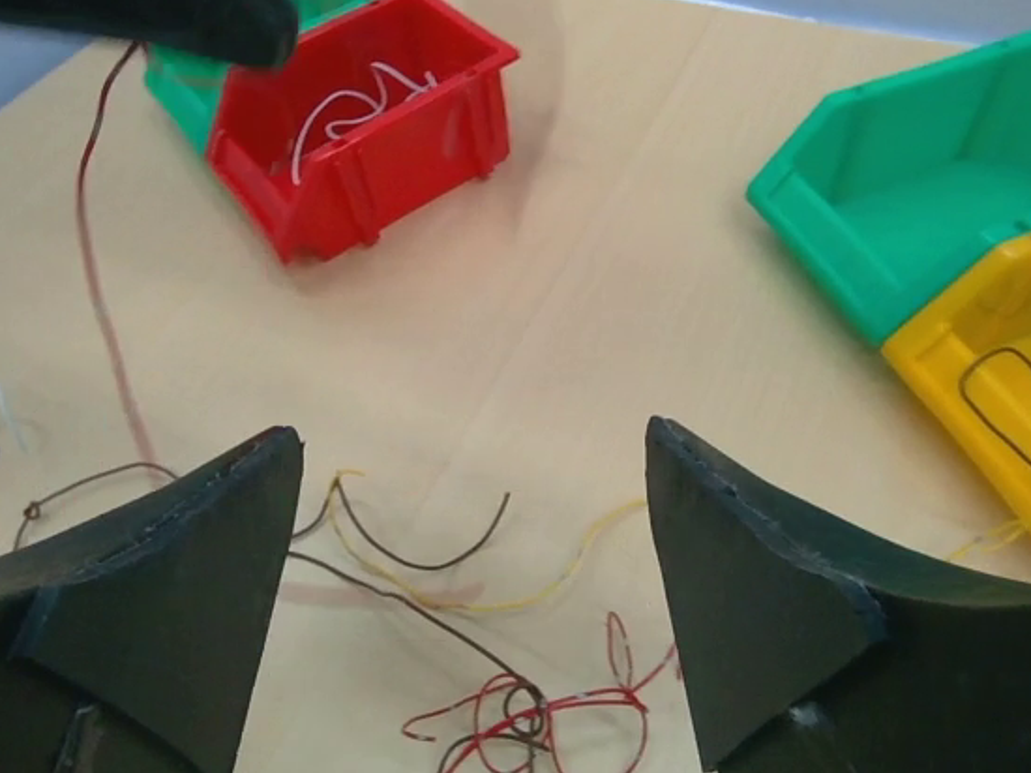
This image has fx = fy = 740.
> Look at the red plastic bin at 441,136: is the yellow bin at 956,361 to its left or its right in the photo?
Right
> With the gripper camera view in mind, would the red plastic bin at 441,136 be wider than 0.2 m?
No
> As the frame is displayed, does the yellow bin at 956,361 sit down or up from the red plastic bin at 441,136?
Down
